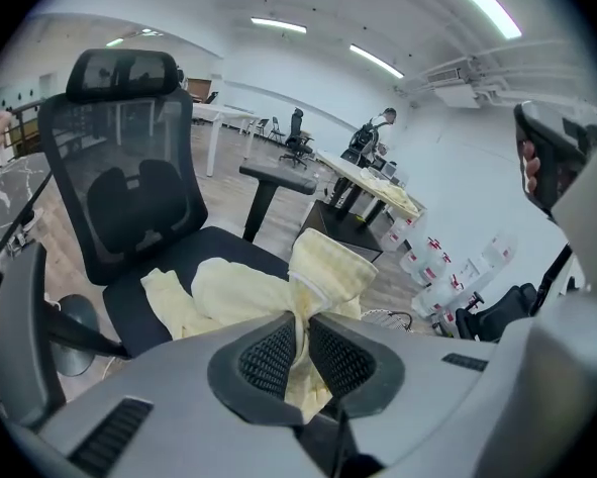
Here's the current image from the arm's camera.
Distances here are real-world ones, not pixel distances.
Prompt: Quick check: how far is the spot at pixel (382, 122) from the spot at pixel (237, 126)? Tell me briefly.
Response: About 4.81 metres apart.

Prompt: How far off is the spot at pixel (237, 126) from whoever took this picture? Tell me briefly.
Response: Looks like 4.39 metres.

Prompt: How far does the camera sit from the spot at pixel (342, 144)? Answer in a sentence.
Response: Its depth is about 4.50 metres.

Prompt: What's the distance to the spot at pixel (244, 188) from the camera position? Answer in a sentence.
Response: That's 1.92 metres.

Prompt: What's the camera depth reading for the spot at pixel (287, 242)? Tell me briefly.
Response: Depth: 1.45 metres.

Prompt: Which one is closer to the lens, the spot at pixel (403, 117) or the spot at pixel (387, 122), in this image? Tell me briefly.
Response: the spot at pixel (387, 122)

